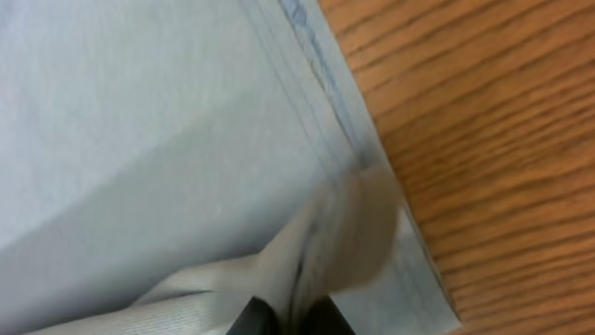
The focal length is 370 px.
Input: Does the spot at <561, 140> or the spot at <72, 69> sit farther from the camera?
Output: the spot at <72, 69>
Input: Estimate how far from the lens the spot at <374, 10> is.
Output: 6.5 inches
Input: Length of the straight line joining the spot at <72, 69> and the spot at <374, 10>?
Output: 6.0 inches
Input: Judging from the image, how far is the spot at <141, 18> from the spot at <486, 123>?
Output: 6.6 inches
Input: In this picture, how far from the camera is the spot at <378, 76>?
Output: 6.6 inches
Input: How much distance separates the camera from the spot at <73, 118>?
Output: 7.5 inches
